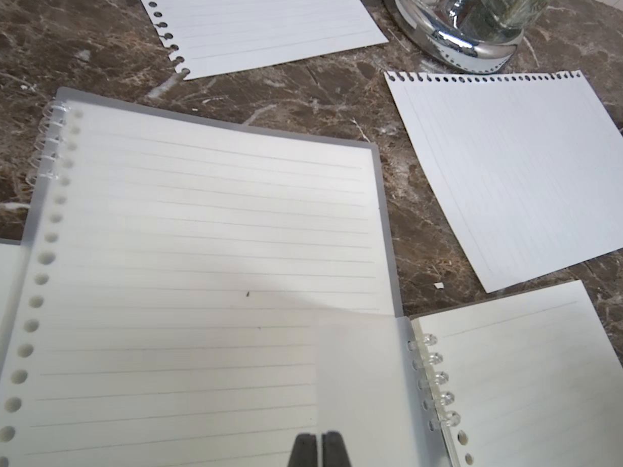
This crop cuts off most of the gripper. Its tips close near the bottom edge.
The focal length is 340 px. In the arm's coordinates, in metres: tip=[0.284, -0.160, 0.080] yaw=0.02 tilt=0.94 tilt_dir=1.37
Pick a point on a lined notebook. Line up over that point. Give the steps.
Lined notebook: pixel (206, 233)
Where the gripper would land: (273, 442)
Error right in the image ~ -0.041 m
Error up in the image ~ 0.093 m
Image right, in the arm's axes = (cos(yaw), sin(yaw)) = (cos(0.02), sin(0.02)) = (1.000, 0.020)
Image up, in the arm's axes = (-sin(yaw), cos(yaw)) = (-0.020, 1.000)
Move = error right * image right + error up * image up = -0.041 * (1.000, 0.020) + 0.093 * (-0.020, 1.000) = (-0.043, 0.092) m
Target = tip + move = (0.284, -0.160) + (-0.043, 0.092) = (0.241, -0.068) m
Length of the move = sqrt((-0.043)**2 + 0.092**2) = 0.102 m
Lined up before moving (within 0.02 m)? 0.102 >= 0.02, so no
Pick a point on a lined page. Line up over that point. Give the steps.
Lined page: pixel (253, 12)
Where the gripper would land: (273, 442)
Error right in the image ~ -0.031 m
Error up in the image ~ 0.274 m
Image right, in the arm's axes = (cos(yaw), sin(yaw)) = (cos(0.02), sin(0.02)) = (1.000, 0.020)
Image up, in the arm's axes = (-sin(yaw), cos(yaw)) = (-0.020, 1.000)
Move = error right * image right + error up * image up = -0.031 * (1.000, 0.020) + 0.274 * (-0.020, 1.000) = (-0.036, 0.273) m
Target = tip + move = (0.284, -0.160) + (-0.036, 0.273) = (0.248, 0.113) m
Length of the move = sqrt((-0.036)**2 + 0.273**2) = 0.275 m
Lined up before moving (within 0.02 m)? 0.275 >= 0.02, so no
